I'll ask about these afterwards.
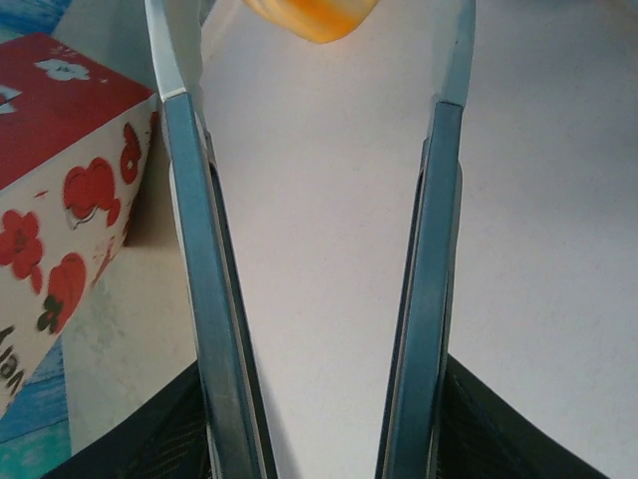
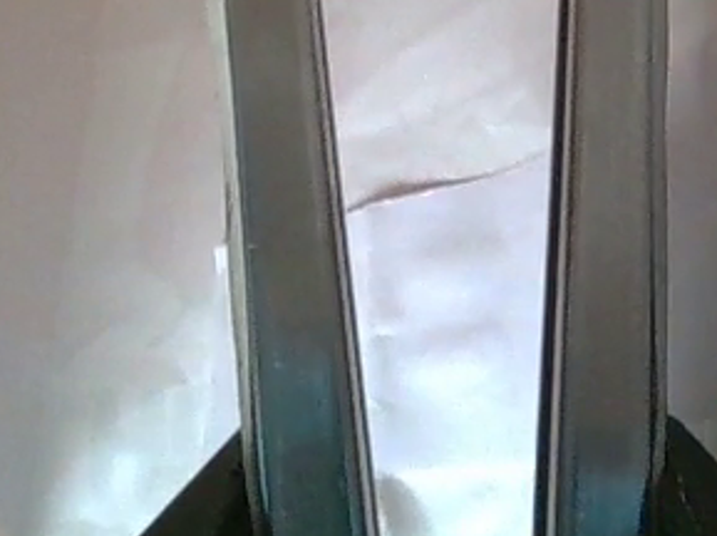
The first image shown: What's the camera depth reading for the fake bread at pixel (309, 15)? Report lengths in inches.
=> ~7.4 inches
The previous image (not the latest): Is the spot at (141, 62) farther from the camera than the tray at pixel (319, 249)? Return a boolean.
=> True
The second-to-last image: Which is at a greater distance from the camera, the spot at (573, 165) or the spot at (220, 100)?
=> The spot at (220, 100)
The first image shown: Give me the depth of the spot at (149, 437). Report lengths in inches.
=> ~2.3 inches
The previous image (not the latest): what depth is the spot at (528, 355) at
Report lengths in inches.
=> ~6.1 inches
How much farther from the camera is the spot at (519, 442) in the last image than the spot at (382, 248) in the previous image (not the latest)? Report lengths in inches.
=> 2.4 inches
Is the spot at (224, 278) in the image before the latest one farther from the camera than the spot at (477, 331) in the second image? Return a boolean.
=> False
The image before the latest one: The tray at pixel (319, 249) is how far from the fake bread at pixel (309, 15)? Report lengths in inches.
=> ~4.8 inches
